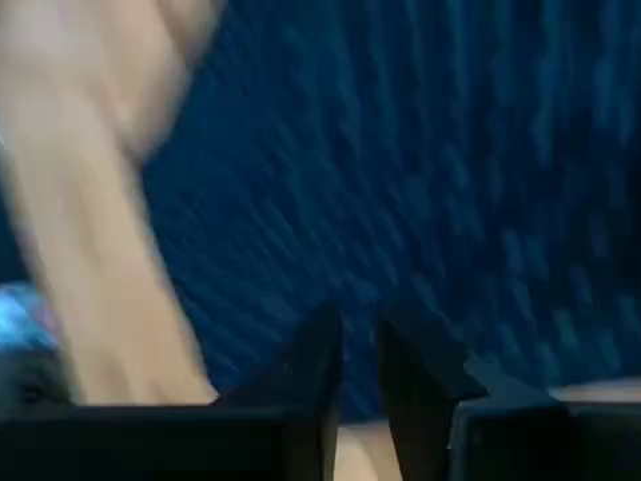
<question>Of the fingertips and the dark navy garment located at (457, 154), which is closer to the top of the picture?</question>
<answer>the dark navy garment located at (457, 154)</answer>
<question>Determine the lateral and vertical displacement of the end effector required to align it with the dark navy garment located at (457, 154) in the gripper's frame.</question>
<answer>right by 5.0 cm and up by 2.5 cm</answer>
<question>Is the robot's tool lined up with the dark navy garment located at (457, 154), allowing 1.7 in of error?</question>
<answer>no</answer>
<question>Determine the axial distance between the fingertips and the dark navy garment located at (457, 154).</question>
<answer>9.6 cm</answer>
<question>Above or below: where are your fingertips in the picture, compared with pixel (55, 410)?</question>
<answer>above</answer>
